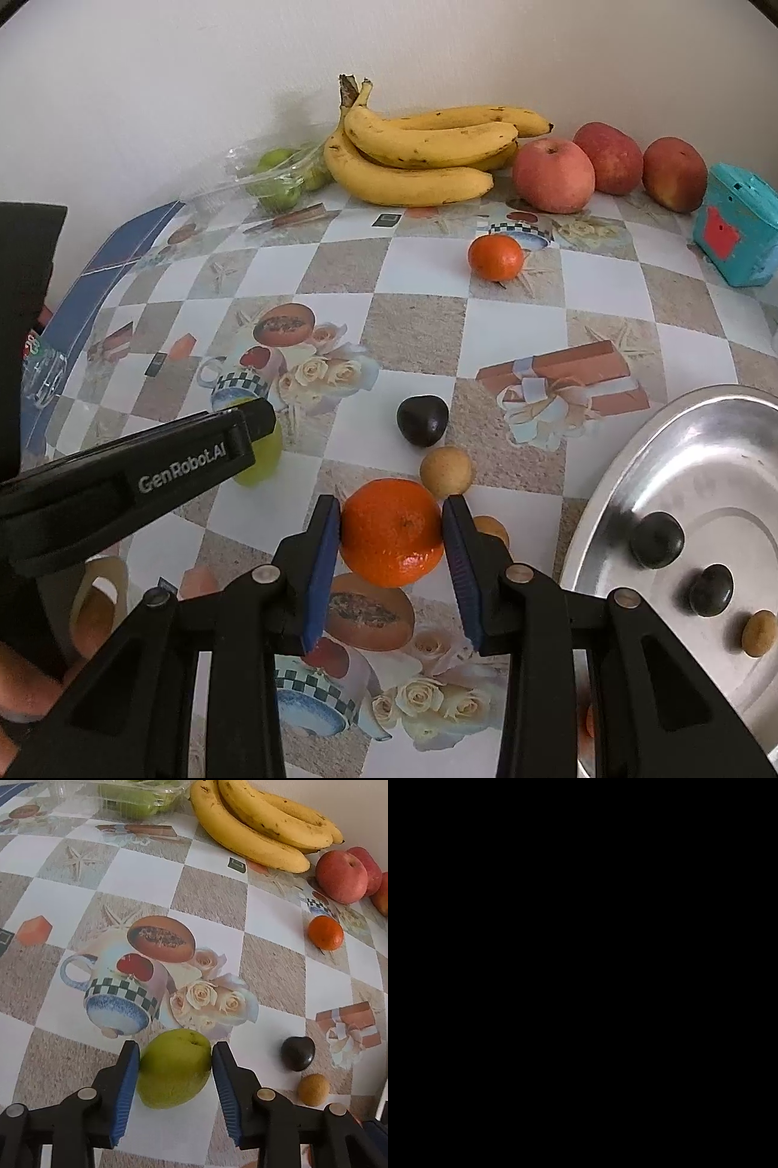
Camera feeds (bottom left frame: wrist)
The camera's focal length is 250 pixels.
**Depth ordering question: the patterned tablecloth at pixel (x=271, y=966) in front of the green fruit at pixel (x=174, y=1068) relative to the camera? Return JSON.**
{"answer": false}

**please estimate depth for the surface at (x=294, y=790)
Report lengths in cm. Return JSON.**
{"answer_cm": 28}

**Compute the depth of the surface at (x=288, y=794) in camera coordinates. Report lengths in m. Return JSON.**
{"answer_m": 0.29}

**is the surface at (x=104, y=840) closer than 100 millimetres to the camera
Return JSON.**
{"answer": false}

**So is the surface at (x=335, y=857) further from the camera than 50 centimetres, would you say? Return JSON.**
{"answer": false}

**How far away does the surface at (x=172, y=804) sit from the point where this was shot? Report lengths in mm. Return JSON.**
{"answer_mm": 254}

